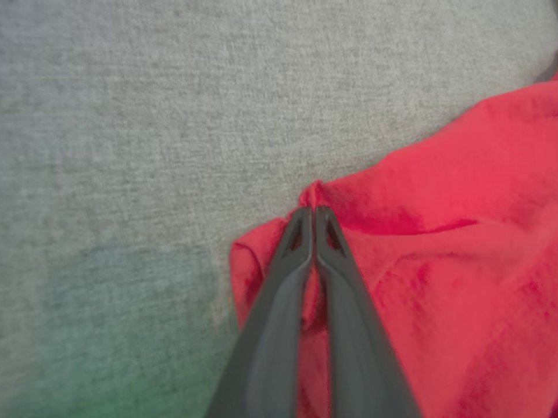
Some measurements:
- Is the spot at [113, 387] in excess of 0.04 meters from the lens?
[A] Yes
[B] No
- [A]
- Guess how far the spot at [231, 83] is from the lens.
[A] 0.178 meters
[B] 0.351 meters
[C] 0.090 meters
[D] 0.692 meters
- [C]
- Of the spot at [74, 65] and the spot at [474, 157], which one is farther from the camera?
[A] the spot at [74, 65]
[B] the spot at [474, 157]
- [B]
- More than 0.2 meters between the camera and the spot at [122, 193]?
[A] No
[B] Yes
- [A]
- Verify: the spot at [401, 164] has smaller depth from the camera than the spot at [150, 237].
[A] Yes
[B] No
- [B]
